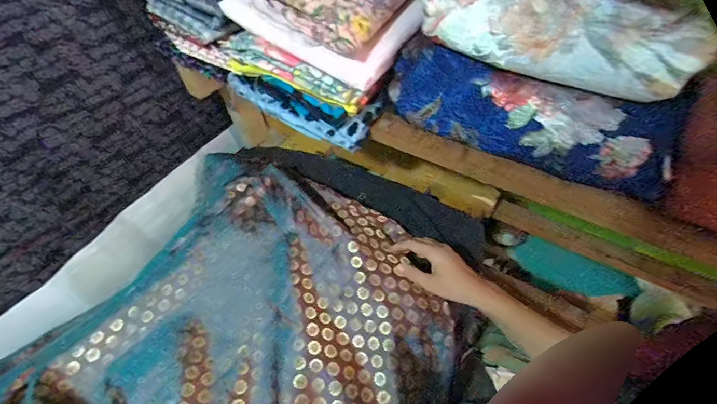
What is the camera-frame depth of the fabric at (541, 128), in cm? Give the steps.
Opposite edges: (393, 73), (676, 150)
Real span across the view ≈ 30.8 cm
Span in the image = √((676 − 393)² + (150 − 73)²) = 293 px
Focal length ≈ 340 px
Depth = focal length × real span / span in the image = 340 × 30.8 / 293 = 35.7 cm
